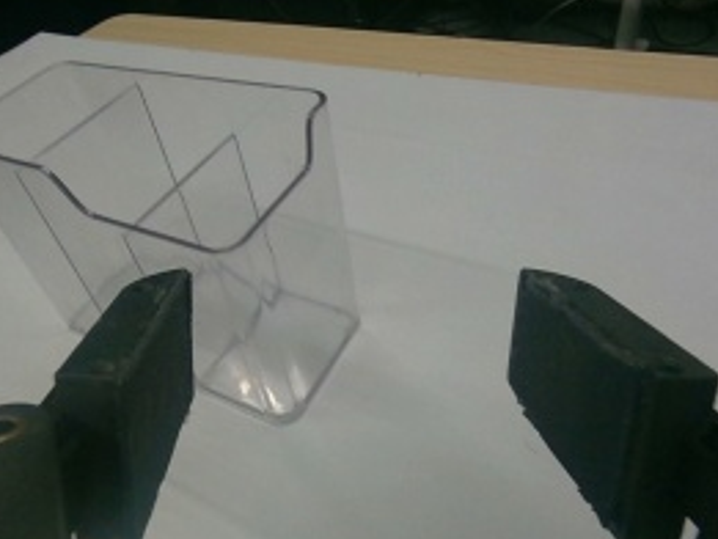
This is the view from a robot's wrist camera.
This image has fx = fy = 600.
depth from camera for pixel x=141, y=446 about 2.8 in
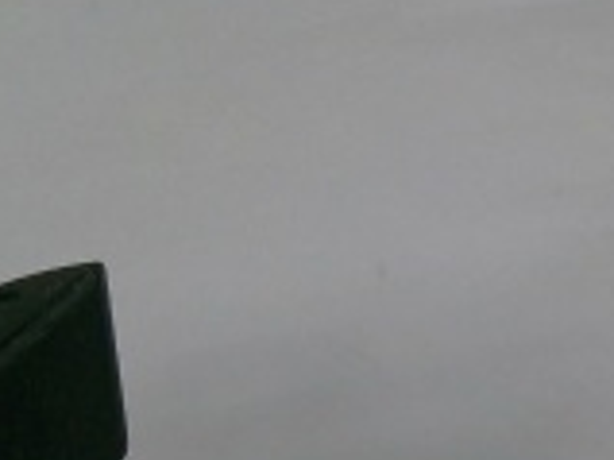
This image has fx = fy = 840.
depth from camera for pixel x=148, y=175 about 7.4 in
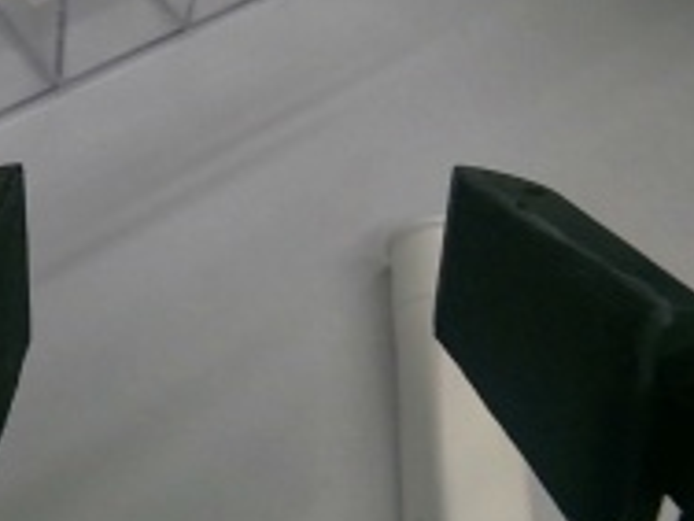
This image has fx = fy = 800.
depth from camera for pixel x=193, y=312 about 7.1 in
